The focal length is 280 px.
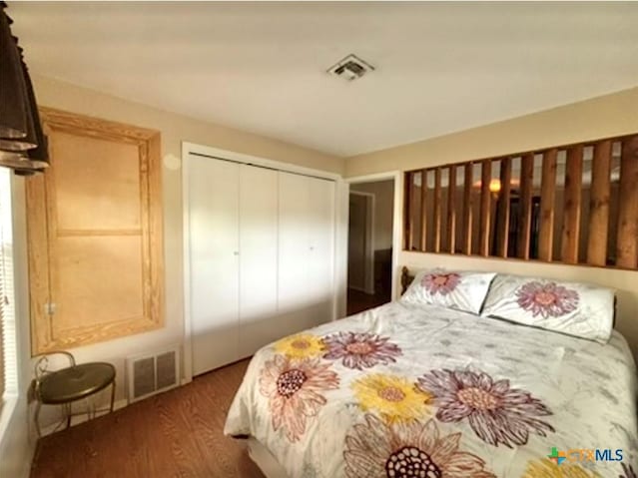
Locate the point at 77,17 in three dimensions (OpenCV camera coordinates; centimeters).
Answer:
(-106, -97, 121)

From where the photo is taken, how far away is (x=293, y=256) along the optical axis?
3.14m

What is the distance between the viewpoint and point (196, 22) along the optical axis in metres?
1.24

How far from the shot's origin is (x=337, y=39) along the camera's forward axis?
4.37 feet

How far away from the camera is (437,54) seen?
1.44 m

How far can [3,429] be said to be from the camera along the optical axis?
45.0 inches

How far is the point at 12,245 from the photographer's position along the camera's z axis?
52.4 inches

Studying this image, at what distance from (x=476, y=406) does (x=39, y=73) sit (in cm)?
283

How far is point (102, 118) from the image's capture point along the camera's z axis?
6.19ft

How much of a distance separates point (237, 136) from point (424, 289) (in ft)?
7.13

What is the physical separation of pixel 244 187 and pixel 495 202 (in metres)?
2.30

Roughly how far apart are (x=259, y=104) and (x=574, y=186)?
2389mm

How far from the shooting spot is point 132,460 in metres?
1.55

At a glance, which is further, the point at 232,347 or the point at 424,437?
the point at 232,347

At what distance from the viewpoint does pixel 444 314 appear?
6.64ft

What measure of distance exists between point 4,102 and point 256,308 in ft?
7.51

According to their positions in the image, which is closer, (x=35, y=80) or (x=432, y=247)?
(x=35, y=80)

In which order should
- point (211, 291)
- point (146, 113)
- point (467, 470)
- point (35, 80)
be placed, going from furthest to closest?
point (211, 291) > point (146, 113) > point (35, 80) > point (467, 470)

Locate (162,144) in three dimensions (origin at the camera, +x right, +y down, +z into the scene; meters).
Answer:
(-1.22, -0.74, 2.15)

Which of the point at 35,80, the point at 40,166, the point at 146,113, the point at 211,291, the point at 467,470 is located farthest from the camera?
the point at 211,291

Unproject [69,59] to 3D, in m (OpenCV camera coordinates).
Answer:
(-1.37, -0.99, 1.52)

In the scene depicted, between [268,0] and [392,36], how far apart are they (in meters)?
0.59

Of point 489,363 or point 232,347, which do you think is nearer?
point 489,363
